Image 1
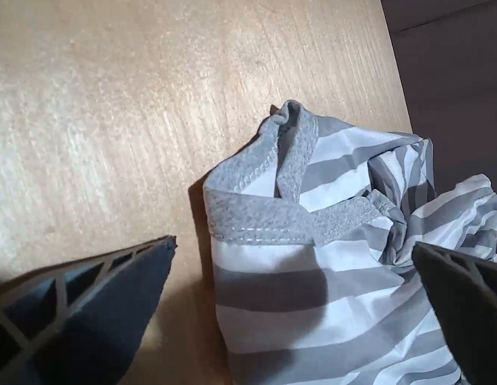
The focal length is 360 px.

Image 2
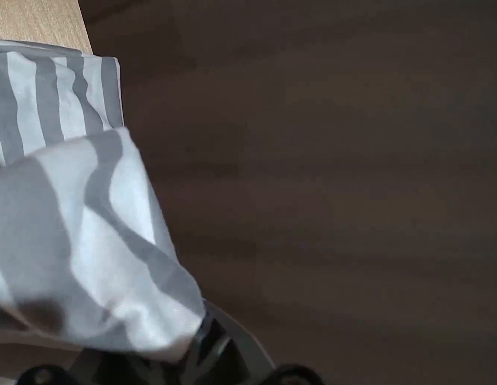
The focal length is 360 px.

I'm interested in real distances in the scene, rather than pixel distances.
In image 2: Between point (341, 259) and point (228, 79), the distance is 48.1 centimetres.
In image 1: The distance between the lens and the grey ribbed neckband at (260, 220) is 12.5 centimetres.
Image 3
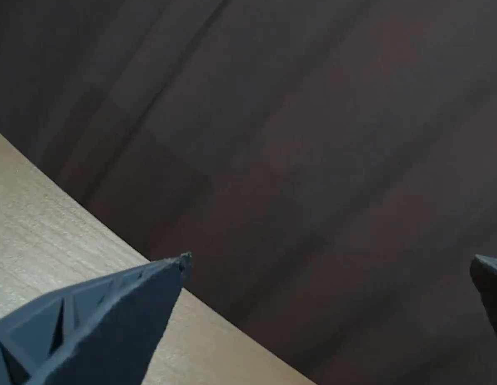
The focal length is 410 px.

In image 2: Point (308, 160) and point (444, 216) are 28.3 centimetres apart.
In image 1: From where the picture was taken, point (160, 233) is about 12.4 centimetres away.
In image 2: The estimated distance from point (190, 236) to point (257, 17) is 61.7 centimetres.
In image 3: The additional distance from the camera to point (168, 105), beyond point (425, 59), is 19.8 centimetres.
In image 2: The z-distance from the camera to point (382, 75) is 67.0 centimetres.
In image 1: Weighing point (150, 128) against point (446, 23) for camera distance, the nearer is point (150, 128).
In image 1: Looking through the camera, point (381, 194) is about 22.1 centimetres away.
